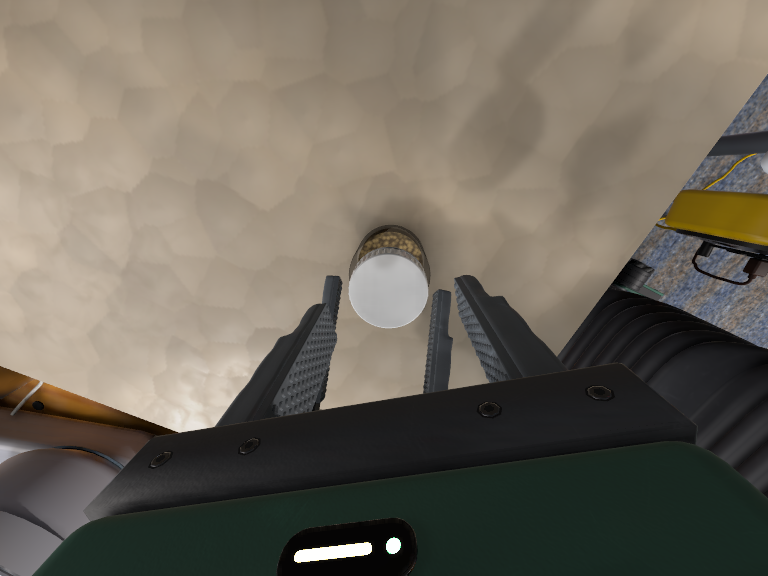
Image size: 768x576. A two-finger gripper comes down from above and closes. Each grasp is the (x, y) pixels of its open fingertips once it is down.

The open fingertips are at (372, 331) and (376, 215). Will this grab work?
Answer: Yes

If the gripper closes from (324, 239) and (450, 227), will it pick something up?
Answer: No

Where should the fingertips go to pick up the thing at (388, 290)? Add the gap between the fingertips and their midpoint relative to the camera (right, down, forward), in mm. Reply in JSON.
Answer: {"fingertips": [[339, 273], [438, 281]], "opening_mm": 74, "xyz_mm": [3, -8, 243]}

